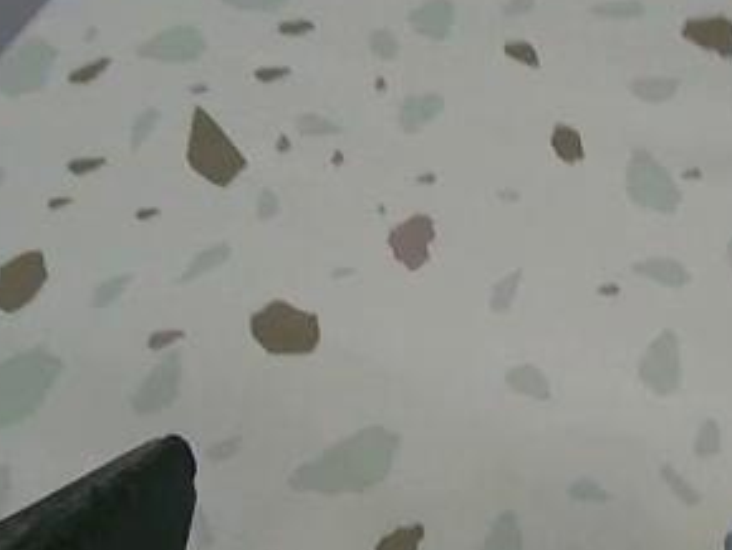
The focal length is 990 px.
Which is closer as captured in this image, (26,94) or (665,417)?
(665,417)

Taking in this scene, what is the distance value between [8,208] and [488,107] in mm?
135

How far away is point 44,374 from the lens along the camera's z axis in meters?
0.256

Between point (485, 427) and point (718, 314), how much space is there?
6.1 centimetres

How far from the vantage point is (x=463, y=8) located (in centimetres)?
30.1

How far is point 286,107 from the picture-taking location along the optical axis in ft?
0.958

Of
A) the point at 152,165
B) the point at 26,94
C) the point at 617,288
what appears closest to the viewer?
the point at 617,288

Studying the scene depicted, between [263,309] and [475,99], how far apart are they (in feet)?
0.277

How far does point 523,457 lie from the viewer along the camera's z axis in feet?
0.700

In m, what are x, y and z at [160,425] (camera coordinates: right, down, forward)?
(-0.047, 0.035, 0.240)

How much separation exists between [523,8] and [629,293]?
108 millimetres

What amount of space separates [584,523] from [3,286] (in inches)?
6.47

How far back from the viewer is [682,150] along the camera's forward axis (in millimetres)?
252

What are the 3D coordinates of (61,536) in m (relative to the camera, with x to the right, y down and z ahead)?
(-0.033, 0.029, 0.114)

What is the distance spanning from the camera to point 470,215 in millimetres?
255

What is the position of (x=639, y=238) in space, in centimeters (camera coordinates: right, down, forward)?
(6.8, -0.9, 23.9)

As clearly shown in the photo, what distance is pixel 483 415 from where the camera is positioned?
0.221 meters

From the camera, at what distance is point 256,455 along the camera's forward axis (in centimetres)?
22.9

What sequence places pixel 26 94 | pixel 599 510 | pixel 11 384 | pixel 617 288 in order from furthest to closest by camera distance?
pixel 26 94 > pixel 11 384 > pixel 617 288 > pixel 599 510

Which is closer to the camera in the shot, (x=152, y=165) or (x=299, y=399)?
(x=299, y=399)

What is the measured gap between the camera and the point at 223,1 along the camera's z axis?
32.6 cm

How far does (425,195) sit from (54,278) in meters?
0.099

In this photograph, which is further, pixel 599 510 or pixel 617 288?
pixel 617 288
